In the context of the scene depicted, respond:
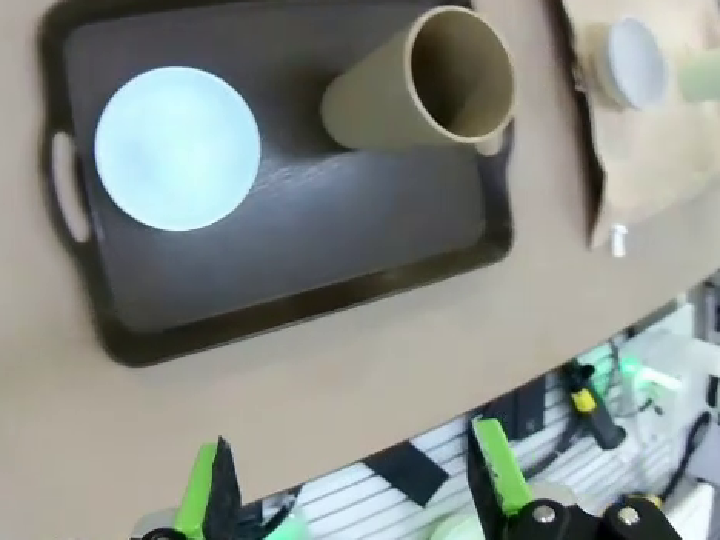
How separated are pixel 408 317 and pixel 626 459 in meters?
0.70

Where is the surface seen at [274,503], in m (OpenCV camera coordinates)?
(-0.099, 0.278, 0.619)

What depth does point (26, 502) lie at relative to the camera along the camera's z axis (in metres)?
0.39

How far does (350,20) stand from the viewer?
0.46 meters

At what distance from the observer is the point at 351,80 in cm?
39.0

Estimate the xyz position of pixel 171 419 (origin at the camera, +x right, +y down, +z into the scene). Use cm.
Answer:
(-15.6, 12.6, 43.8)

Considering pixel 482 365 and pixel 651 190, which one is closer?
pixel 482 365

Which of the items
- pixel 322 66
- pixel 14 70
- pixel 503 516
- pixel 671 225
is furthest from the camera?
pixel 671 225

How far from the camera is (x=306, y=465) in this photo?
496 mm

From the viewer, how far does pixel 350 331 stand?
0.50 metres

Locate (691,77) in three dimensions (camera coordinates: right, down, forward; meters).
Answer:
(0.476, -0.267, 0.666)

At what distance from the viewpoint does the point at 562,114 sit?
0.59 meters

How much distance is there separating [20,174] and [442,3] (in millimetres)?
411

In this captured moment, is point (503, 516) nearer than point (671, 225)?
Yes

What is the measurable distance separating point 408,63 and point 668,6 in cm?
60.4

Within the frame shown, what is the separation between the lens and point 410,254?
0.51m

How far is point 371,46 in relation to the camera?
0.47m

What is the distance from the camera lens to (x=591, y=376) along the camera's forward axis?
0.80 m

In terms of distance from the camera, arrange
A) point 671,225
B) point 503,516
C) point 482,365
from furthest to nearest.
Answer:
point 671,225, point 482,365, point 503,516

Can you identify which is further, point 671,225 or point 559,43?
point 671,225

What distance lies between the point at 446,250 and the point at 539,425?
0.42m

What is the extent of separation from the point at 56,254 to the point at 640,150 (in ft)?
2.17

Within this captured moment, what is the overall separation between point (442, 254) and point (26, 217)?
1.203 ft
